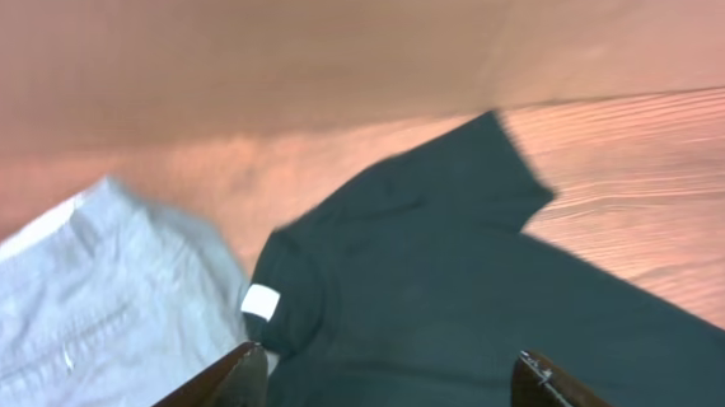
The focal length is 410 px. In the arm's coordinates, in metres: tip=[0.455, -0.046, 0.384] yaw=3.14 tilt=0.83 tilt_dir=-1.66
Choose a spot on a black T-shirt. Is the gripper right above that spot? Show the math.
Black T-shirt: pixel (422, 291)
Spot straight below the gripper: (355, 374)
Offset right in the picture ≈ 0.077 m
Offset up in the picture ≈ 0.094 m
Picture right, in the arm's axes = (cos(yaw), sin(yaw)) = (cos(3.14), sin(3.14)) = (-1.000, 0.002)
Picture up, in the arm's axes = (-sin(yaw), cos(yaw)) = (-0.002, -1.000)
Move = offset right · picture right + offset up · picture up = 0.077 · (-1.000, 0.002) + 0.094 · (-0.002, -1.000) = (-0.077, -0.094) m
Target = tip + move = (0.455, -0.046) + (-0.077, -0.094) = (0.378, -0.140) m
Length of the move = √((-0.077)² + (-0.094)²) = 0.122 m
Lined up (within 0.02 m)? 0.122 ≥ 0.02, so no
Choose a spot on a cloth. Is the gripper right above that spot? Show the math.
Cloth: pixel (115, 281)
Spot straight below the gripper: (355, 374)
Offset right in the picture ≈ -0.226 m
Offset up in the picture ≈ 0.077 m
Picture right, in the arm's axes = (cos(yaw), sin(yaw)) = (cos(3.14), sin(3.14)) = (-1.000, 0.002)
Picture up, in the arm's axes = (-sin(yaw), cos(yaw)) = (-0.002, -1.000)
Move = offset right · picture right + offset up · picture up = -0.226 · (-1.000, 0.002) + 0.077 · (-0.002, -1.000) = (0.226, -0.077) m
Target = tip + move = (0.455, -0.046) + (0.226, -0.077) = (0.681, -0.123) m
Length of the move = √(0.226² + (-0.077)²) = 0.239 m
Lined up (within 0.02 m)? 0.239 ≥ 0.02, so no
